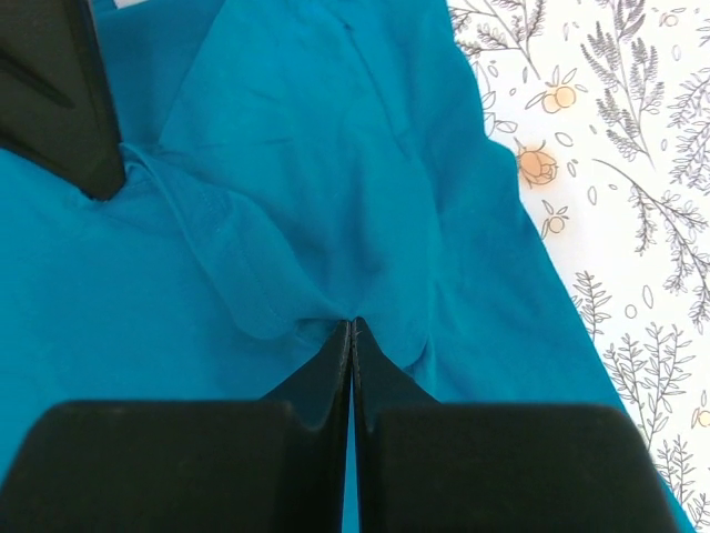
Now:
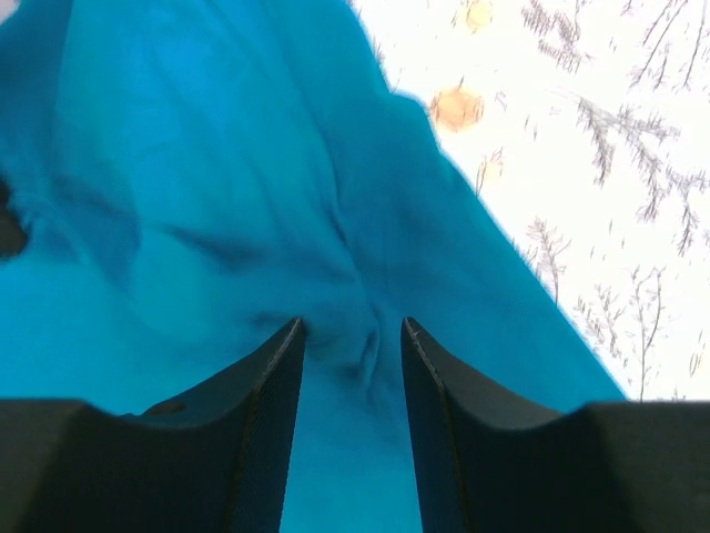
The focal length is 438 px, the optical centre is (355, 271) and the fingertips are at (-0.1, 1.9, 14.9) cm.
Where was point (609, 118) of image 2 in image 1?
[653, 202]
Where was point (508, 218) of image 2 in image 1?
[565, 266]
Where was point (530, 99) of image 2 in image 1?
[595, 172]
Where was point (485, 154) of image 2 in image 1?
[552, 208]
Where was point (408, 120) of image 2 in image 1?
[501, 164]
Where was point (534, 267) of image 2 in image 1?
[578, 312]
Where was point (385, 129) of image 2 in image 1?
[480, 167]
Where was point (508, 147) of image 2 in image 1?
[572, 207]
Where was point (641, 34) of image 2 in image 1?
[684, 144]
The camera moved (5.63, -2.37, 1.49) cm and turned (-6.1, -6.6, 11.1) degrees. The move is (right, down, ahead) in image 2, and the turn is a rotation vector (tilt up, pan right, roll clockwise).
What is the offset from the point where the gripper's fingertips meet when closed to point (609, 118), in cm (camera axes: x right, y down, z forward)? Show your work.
Same point in image 1: (653, 202)
Lens distortion: small
Without the rotation = (653, 202) rotated by (6.1, 6.6, -11.1) degrees = (718, 76)
Disparity in x = 718 - 609 = 109 px
Pixels from centre = 718 - 355 = 363 px
Depth = (focal length * move right - pixels from centre * move ahead) / disparity = (438 * 5.63 - 363 * 1.49) / 109 = (2465.94 - 540.87) / 109 = 1925.07 / 109 = 17.7 cm
Right of the camera: about 10.4 cm
Down from the camera: about -6.3 cm
Offset = (right, down, depth) - fingertips = (10.4, -6.3, 17.7) - (-0.1, 1.9, 14.9) = (10.5, -8.2, 2.8) cm
Would the fingertips close on that exact spot? no
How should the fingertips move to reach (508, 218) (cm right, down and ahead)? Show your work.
Same point in image 1: (565, 266)
Lens distortion: small
Without the rotation = (565, 266) rotated by (6.1, 6.6, -11.1) degrees = (624, 169)
Disparity in x = 624 - 508 = 116 px
Pixels from centre = 624 - 355 = 269 px
Depth = (focal length * move right - pixels from centre * move ahead) / disparity = (438 * 5.63 - 269 * 1.49) / 116 = (2465.94 - 400.81) / 116 = 2065.13 / 116 = 17.8 cm
Right of the camera = (x - centre x) * depth / focal length = (508 - 355) * 17.8 / 438 = 6.2 cm
Down from the camera = (y - centre y) * depth / focal length = (218 - 271) * 17.8 / 438 = -2.2 cm
Offset = (right, down, depth) - fingertips = (6.2, -2.2, 17.8) - (-0.1, 1.9, 14.9) = (6.3, -4.1, 2.9) cm
Would the fingertips close on that exact spot? no
